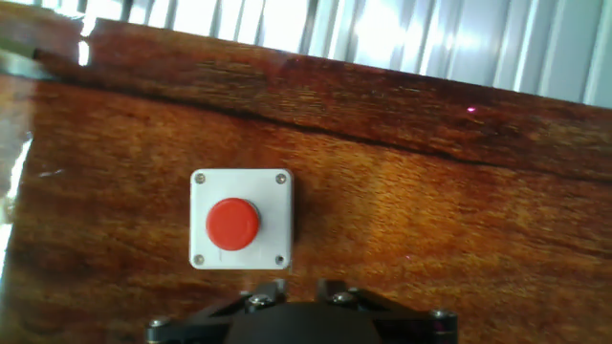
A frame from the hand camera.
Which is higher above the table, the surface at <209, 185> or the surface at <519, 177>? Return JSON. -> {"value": "surface at <209, 185>"}
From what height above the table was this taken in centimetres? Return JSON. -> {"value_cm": 37.2}
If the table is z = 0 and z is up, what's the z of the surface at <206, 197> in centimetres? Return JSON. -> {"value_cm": 6.8}
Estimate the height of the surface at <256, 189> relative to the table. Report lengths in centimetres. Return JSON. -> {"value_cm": 6.5}
